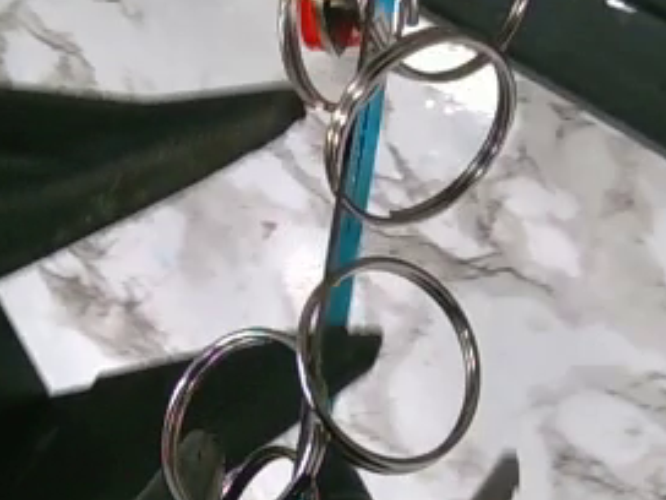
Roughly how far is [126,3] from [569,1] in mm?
205

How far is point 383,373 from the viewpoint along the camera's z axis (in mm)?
398

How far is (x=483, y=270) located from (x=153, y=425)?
8.40 inches

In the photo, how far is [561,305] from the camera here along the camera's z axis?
0.352 meters

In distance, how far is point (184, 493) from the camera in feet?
0.370

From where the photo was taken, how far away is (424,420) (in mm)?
391

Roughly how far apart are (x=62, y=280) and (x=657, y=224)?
0.991 ft

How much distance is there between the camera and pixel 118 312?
1.566 feet

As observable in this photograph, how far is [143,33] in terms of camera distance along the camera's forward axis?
439 millimetres

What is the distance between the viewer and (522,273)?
35.8 centimetres

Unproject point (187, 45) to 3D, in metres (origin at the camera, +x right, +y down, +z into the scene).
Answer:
(-0.064, -0.089, 0.427)

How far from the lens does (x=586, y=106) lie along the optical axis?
13.38 inches

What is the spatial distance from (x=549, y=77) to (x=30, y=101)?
0.218 metres

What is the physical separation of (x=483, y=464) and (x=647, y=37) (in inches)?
6.67

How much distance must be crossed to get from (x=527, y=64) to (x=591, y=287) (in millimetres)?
82

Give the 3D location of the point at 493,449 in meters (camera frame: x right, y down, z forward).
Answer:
(0.063, 0.079, 0.375)

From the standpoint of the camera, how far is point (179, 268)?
450 mm

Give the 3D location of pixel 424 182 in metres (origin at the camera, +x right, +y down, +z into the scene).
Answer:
(0.035, -0.025, 0.375)
